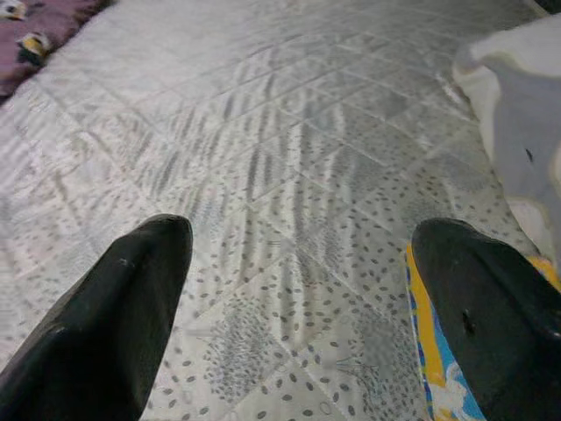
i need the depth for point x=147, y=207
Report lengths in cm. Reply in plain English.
From the lens, point x=147, y=207 is about 52.4 cm away.
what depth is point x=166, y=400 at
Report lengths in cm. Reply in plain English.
The depth of point x=166, y=400 is 34.4 cm.
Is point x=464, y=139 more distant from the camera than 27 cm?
yes
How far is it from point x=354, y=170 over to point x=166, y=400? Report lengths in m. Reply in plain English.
Straight-line distance, point x=354, y=170 to point x=166, y=400: 0.383 m.
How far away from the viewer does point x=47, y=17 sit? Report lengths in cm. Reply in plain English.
From where the picture was taken, point x=47, y=17 is about 105.0 cm away.
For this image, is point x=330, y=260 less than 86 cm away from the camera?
yes
